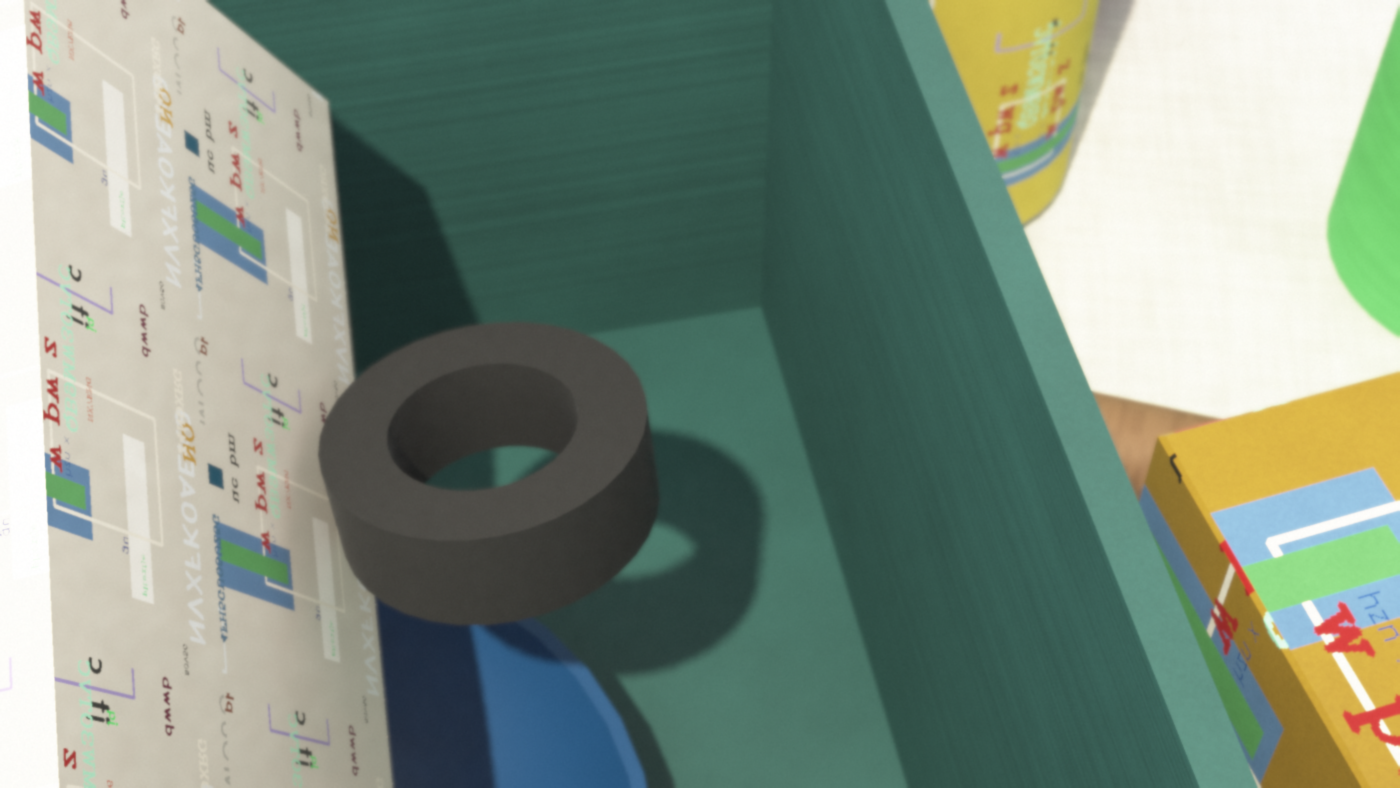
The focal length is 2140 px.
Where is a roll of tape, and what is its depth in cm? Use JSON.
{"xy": [504, 528], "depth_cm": 33.4}
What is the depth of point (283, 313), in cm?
36.4
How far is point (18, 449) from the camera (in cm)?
28.6
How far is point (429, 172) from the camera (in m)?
0.482
